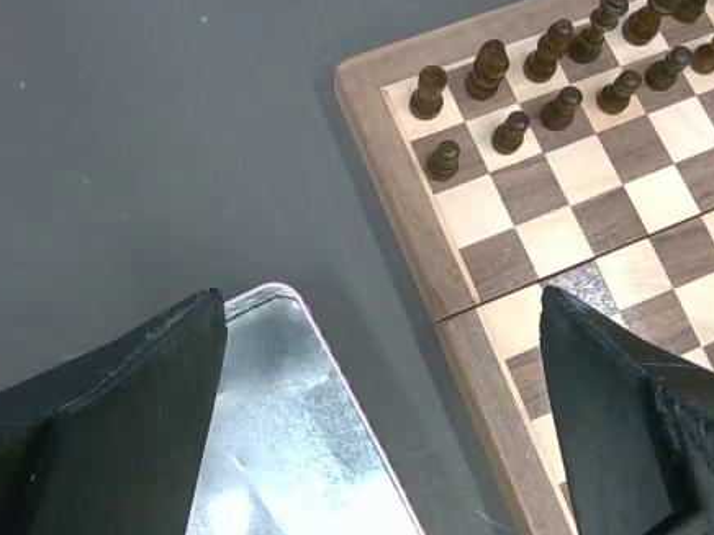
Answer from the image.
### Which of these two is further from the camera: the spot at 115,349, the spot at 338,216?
The spot at 338,216.

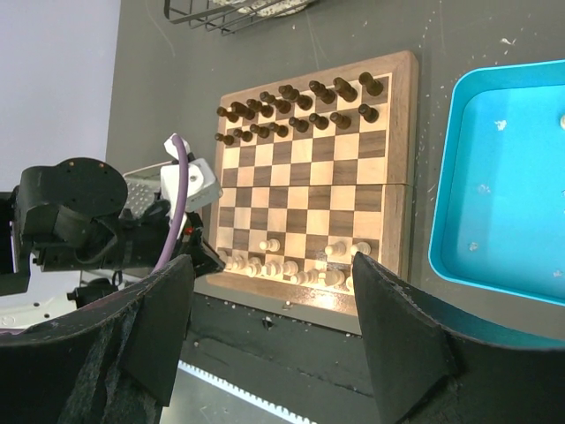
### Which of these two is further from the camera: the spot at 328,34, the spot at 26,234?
The spot at 328,34.

